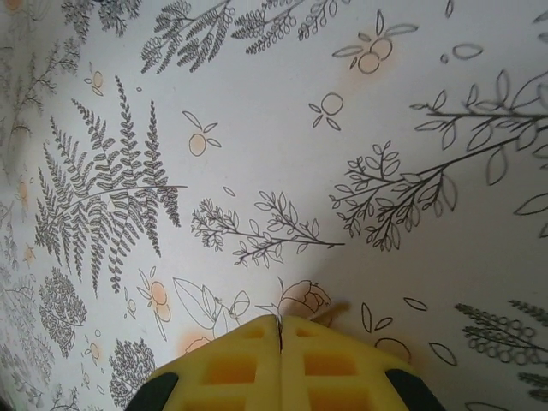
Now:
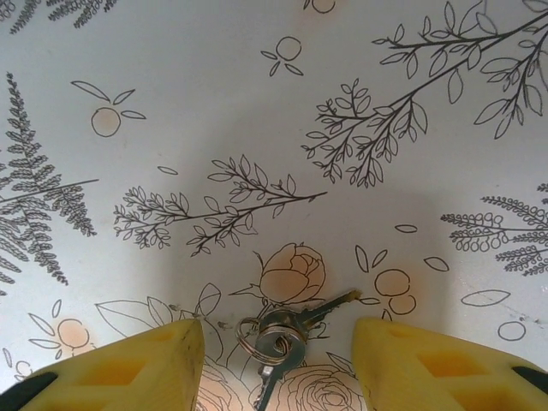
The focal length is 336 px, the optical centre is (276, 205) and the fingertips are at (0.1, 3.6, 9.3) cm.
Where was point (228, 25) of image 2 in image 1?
[286, 79]
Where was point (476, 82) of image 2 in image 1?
[525, 166]
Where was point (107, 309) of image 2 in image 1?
[179, 284]
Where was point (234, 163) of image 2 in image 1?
[274, 197]
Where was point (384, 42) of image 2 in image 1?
[422, 108]
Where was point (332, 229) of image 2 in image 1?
[344, 280]
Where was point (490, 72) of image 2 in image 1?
[545, 157]
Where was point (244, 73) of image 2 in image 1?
[293, 121]
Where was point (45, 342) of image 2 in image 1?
[144, 293]
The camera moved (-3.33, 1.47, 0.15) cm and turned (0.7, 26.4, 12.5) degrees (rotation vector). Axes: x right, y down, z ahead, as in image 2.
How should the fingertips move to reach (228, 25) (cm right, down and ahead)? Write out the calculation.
Same point in image 1: (286, 79)
Lens distortion: small
Corrected for the turn = (286, 79) rotated by (-0.7, -26.4, -12.5) degrees = (91, 88)
Disparity in x = 91 - 228 = -137 px
Pixels from centre = 91 - 276 = -185 px
Depth = (focal length × move right - pixels from centre × move ahead) / disparity = (336 × (-3.33) - (-185) × 0.15) / (-137) = (-1118.88 - (-27.75)) / (-137) = -1091.13 / (-137) = 8.0 cm
Right of the camera = (x - centre x) × depth / focal length = (228 - 276) × 8.0 / 336 = -1.1 cm
Down from the camera = (y - centre y) × depth / focal length = (25 - 205) × 8.0 / 336 = -4.3 cm
From the fingertips = (right, down, depth) - fingertips = (-1.1, -4.3, 8.0) - (0.1, 3.6, 9.3) = (-1.2, -7.9, -1.3) cm
Is that point where the fingertips would close? no
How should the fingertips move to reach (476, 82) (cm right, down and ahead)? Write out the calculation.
Same point in image 1: (525, 166)
Lens distortion: small
Corrected for the turn = (525, 166) rotated by (-0.7, -26.4, -12.5) degrees = (326, 148)
Disparity in x = 326 - 476 = -150 px
Pixels from centre = 326 - 276 = 50 px
Depth = (focal length × move right - pixels from centre × move ahead) / disparity = (336 × (-3.33) - 50 × 0.15) / (-150) = (-1118.88 - 7.5) / (-150) = -1126.38 / (-150) = 7.5 cm
Right of the camera = (x - centre x) × depth / focal length = (476 - 276) × 7.5 / 336 = 4.5 cm
Down from the camera = (y - centre y) × depth / focal length = (82 - 205) × 7.5 / 336 = -2.7 cm
From the fingertips = (right, down, depth) - fingertips = (4.5, -2.7, 7.5) - (0.1, 3.6, 9.3) = (4.4, -6.3, -1.8) cm
Is that point where the fingertips would close? no
